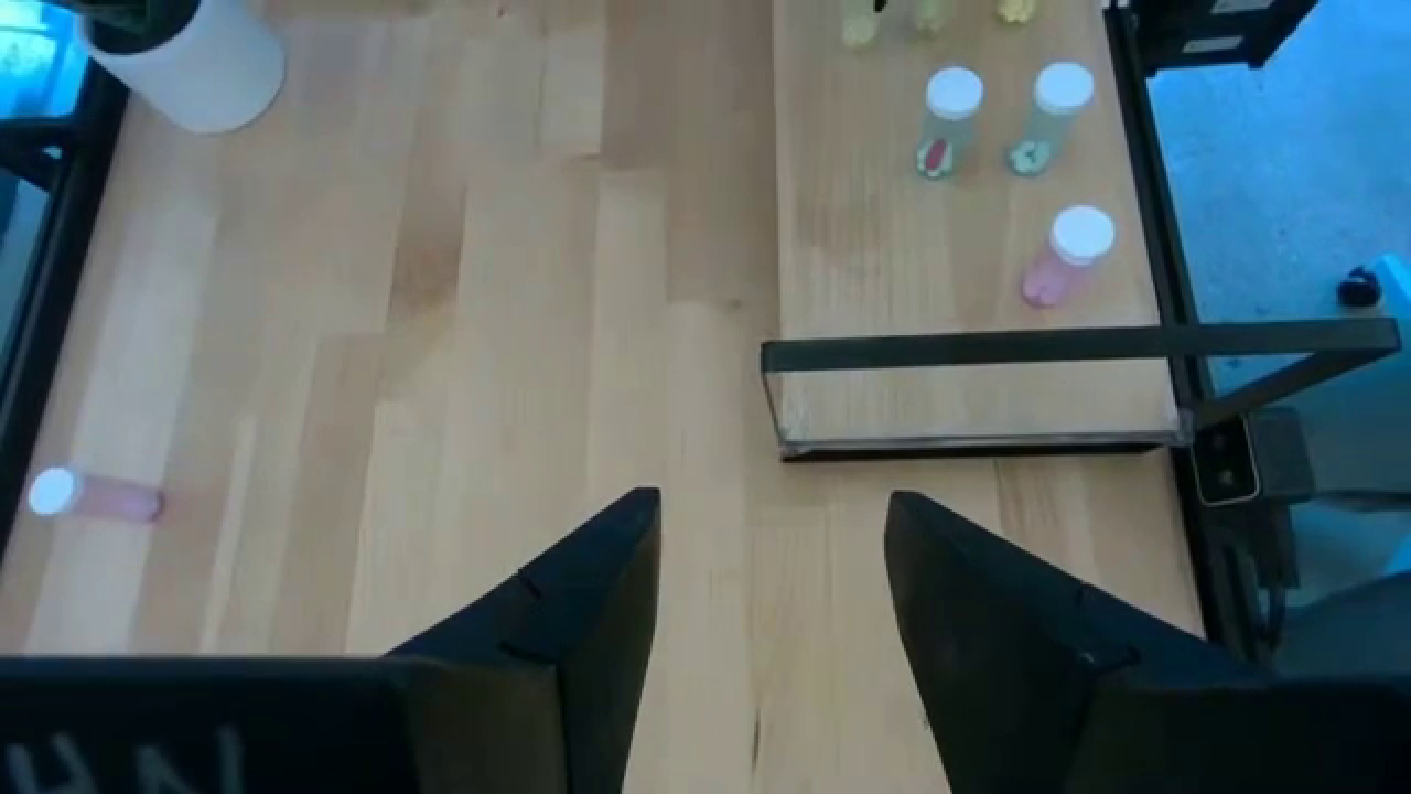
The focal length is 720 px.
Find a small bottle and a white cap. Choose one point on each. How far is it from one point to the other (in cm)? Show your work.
Small bottle: at (1065, 80), depth: about 34.2 cm
White cap: at (953, 87), depth: about 34.9 cm
Gap in the image plane: about 5.2 cm
Depth gap = 34.9 - 34.2 = 0.7 cm
Straight-line distance = sqrt(gap in the image plane^2 + depth gap^2) = sqrt(5.2^2 + 0.7^2) = 5.2 cm
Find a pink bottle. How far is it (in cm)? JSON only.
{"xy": [1085, 232], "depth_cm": 32.0}
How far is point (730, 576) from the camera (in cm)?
40.0
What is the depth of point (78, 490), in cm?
39.7
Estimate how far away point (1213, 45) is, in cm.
62.1
